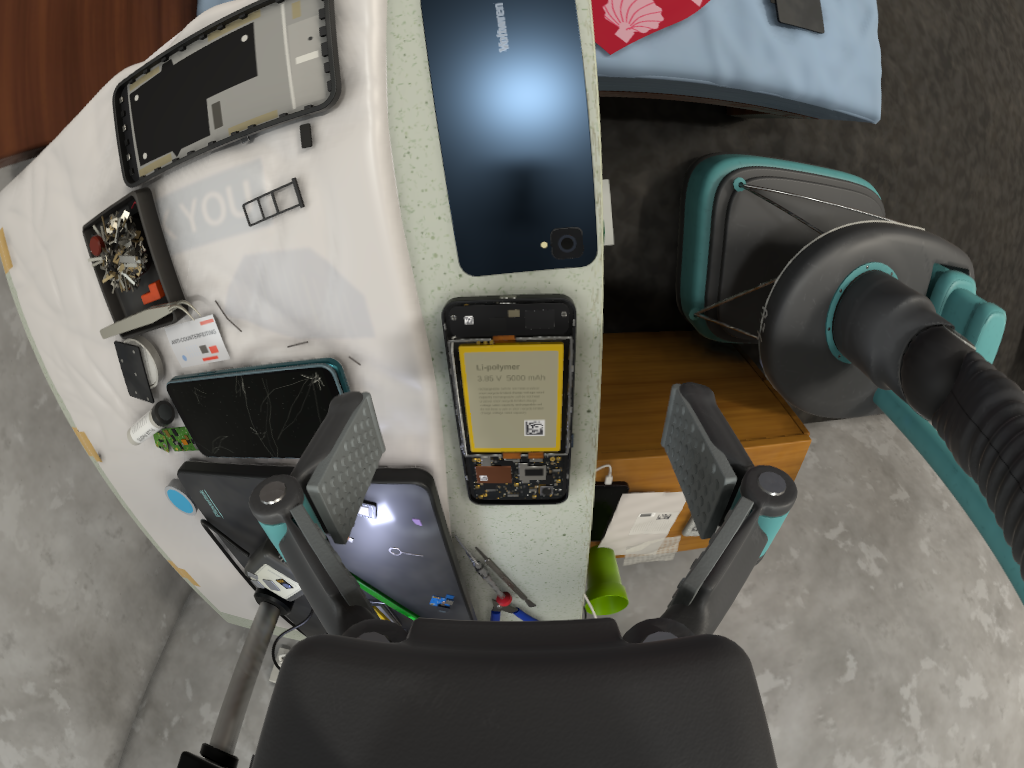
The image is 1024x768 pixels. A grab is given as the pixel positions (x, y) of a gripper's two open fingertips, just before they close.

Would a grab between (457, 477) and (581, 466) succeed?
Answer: No

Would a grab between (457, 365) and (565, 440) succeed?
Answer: No

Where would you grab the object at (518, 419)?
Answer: [[445, 416], [584, 413]]

